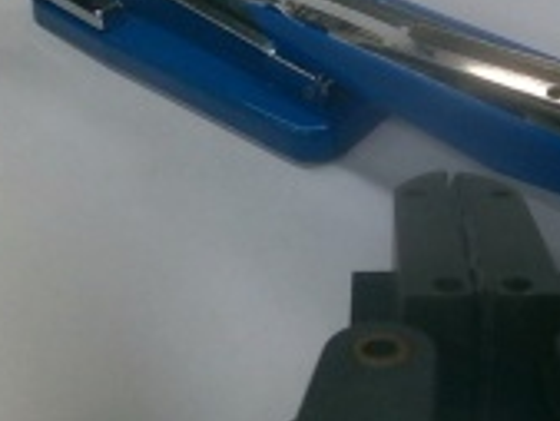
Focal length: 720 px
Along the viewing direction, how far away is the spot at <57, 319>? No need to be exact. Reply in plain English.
The distance between the lens and the spot at <57, 319> is 17cm.
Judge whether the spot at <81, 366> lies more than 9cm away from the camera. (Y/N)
Y.
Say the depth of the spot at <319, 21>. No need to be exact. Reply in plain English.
The spot at <319, 21> lies at roughly 18cm from the camera.
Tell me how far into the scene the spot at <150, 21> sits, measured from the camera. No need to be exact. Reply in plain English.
From the viewpoint of this photo, the spot at <150, 21> is 22cm away.
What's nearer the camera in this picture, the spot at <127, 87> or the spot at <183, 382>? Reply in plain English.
Between the spot at <127, 87> and the spot at <183, 382>, the one closer to the camera is the spot at <183, 382>.
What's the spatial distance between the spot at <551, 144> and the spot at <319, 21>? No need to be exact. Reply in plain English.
Straight-line distance, the spot at <551, 144> to the spot at <319, 21>: 7cm.
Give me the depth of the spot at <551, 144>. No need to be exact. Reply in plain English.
The z-distance from the camera to the spot at <551, 144> is 14cm.
